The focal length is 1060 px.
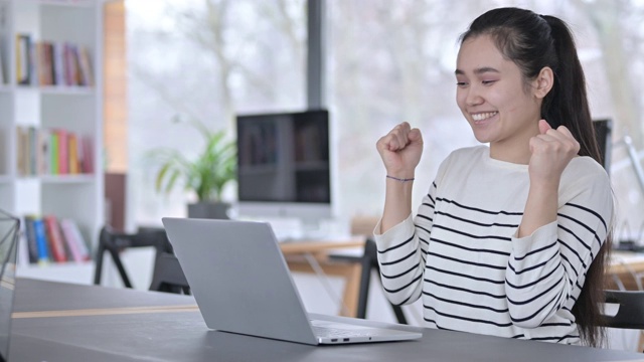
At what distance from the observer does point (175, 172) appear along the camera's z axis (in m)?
5.16

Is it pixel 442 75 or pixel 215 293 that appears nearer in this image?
pixel 215 293

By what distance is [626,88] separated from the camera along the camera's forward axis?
3.95 meters

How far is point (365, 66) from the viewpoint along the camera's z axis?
4793mm

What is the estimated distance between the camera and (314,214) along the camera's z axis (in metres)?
4.41

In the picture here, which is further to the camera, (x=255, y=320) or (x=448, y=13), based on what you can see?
(x=448, y=13)

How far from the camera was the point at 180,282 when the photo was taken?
2.26 meters

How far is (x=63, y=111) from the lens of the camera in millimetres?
4898

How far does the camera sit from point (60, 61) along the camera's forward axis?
4.71 m

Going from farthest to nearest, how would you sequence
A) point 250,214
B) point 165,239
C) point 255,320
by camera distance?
point 250,214 → point 165,239 → point 255,320

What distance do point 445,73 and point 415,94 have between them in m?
0.18

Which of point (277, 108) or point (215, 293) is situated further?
point (277, 108)

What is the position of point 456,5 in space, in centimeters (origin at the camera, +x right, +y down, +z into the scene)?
(56, -73, 441)

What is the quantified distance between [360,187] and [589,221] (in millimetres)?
3126

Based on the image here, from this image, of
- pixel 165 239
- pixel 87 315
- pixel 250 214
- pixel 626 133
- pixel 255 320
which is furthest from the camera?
pixel 250 214

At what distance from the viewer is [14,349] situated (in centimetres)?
144

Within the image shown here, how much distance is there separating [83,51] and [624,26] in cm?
238

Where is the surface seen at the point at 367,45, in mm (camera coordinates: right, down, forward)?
(207, -610, 4766)

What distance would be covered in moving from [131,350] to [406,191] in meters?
0.76

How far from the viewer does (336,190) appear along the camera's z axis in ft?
14.5

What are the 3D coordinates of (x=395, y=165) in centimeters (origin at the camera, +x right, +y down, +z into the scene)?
(14, -3, 199)

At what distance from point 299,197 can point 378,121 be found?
566 mm

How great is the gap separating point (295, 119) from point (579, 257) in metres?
2.85
